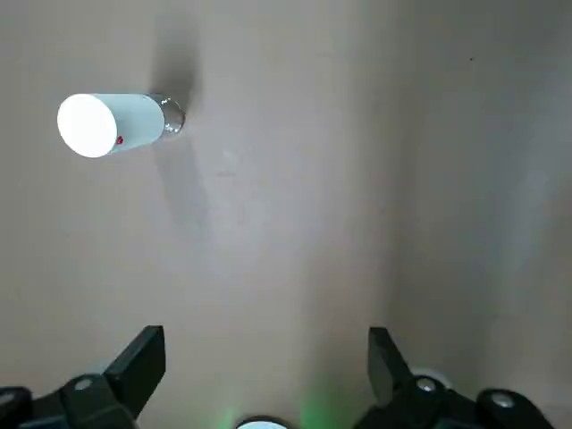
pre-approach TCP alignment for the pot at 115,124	Left: 15.9 centimeters, up: 11.8 centimeters
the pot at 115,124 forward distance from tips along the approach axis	18.7 centimeters
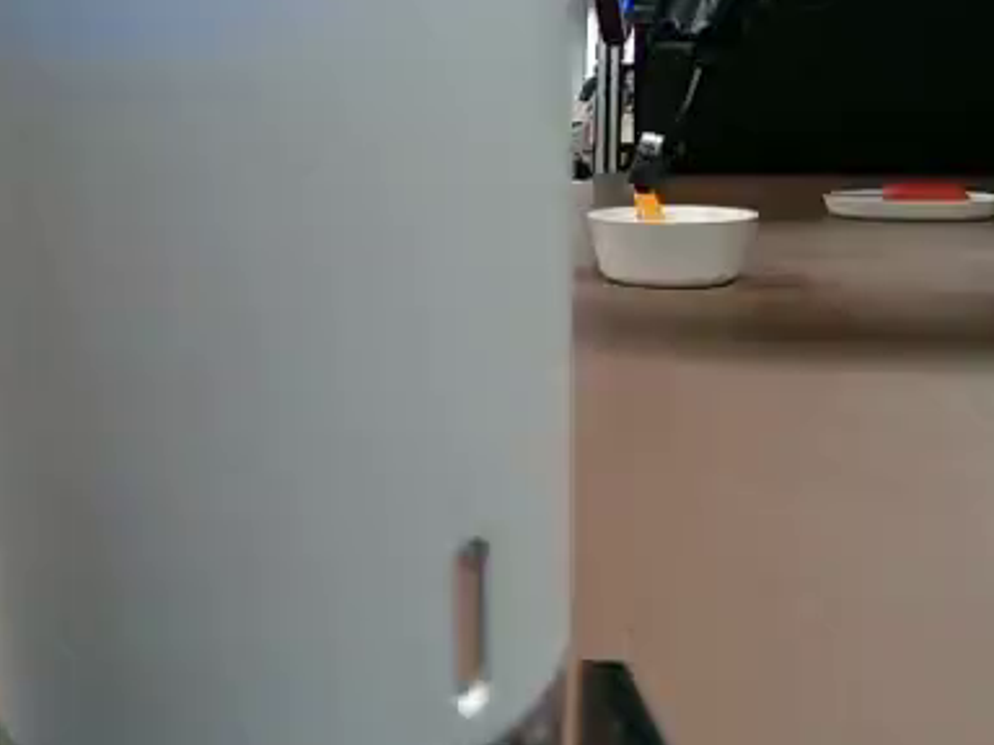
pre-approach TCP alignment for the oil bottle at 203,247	Left: 0.5 centimeters, up: 6.9 centimeters
